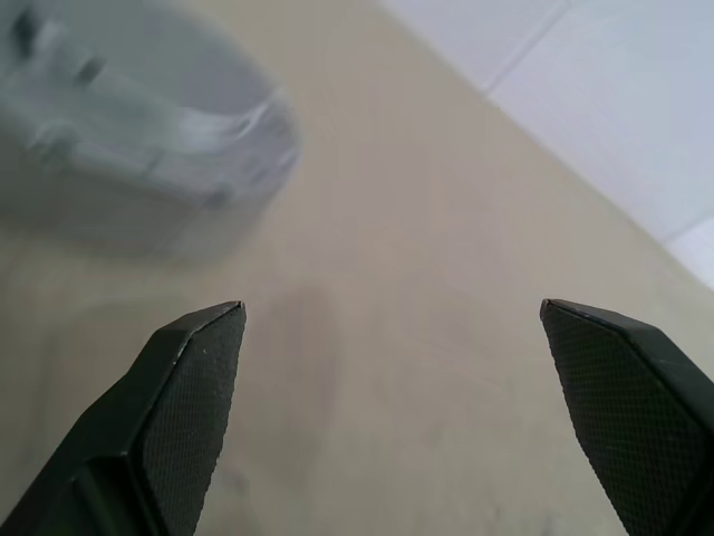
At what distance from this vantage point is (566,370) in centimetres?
9.3

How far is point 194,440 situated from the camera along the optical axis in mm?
74

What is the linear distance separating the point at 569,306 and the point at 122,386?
84mm

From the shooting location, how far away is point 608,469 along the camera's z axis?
76 mm

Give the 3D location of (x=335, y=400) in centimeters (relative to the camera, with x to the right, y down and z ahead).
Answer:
(-0.7, 4.0, 13.6)

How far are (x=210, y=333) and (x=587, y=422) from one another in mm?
73

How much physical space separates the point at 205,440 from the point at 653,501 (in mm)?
72

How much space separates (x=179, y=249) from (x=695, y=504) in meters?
0.13

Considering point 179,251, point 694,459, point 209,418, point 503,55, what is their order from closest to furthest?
point 694,459
point 209,418
point 179,251
point 503,55

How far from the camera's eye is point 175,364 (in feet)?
0.22

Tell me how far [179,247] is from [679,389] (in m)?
0.12

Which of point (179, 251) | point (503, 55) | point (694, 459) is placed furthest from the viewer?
point (503, 55)

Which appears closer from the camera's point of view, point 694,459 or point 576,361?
point 694,459

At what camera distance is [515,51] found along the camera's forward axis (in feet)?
1.99

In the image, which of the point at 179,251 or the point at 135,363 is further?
the point at 179,251

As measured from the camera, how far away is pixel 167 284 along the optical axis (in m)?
0.12

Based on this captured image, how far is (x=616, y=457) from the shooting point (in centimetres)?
7.3

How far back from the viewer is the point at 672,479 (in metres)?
0.06

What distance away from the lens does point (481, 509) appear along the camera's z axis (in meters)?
0.15

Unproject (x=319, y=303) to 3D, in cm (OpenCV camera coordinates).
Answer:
(-1.4, 1.2, 15.9)

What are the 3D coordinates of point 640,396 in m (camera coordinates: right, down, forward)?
(0.043, 0.019, 0.067)

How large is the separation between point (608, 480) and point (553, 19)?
656mm

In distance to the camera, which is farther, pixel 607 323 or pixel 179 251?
pixel 179 251
